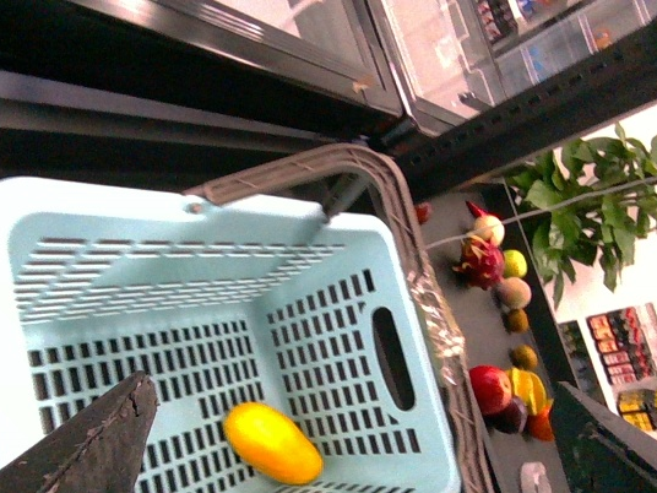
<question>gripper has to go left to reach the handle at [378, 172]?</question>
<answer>nope</answer>
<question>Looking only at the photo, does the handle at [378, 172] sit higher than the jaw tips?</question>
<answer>yep</answer>
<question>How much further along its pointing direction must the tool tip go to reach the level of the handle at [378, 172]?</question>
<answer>0.196 m</answer>
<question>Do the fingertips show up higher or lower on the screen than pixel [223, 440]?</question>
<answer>higher</answer>
